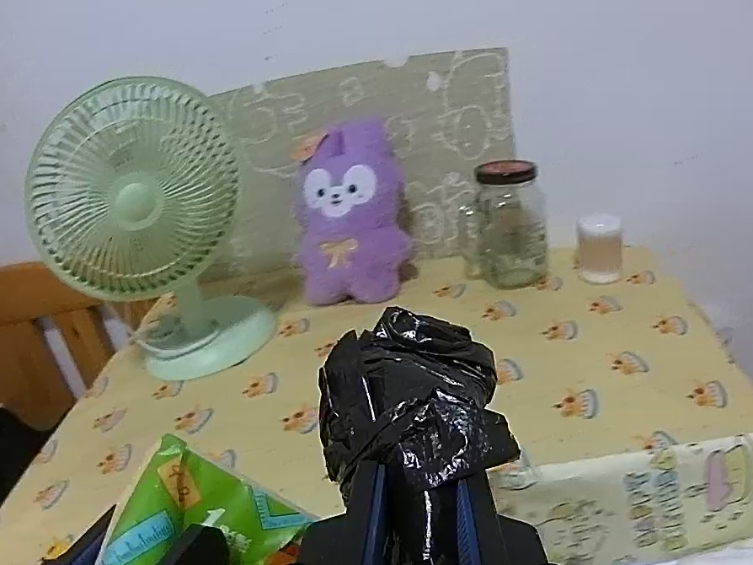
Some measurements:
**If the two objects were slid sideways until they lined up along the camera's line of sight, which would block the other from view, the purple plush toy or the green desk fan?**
the green desk fan

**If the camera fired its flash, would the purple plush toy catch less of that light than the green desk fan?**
yes

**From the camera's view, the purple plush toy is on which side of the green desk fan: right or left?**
right

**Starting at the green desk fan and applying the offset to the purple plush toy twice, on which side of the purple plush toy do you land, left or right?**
right

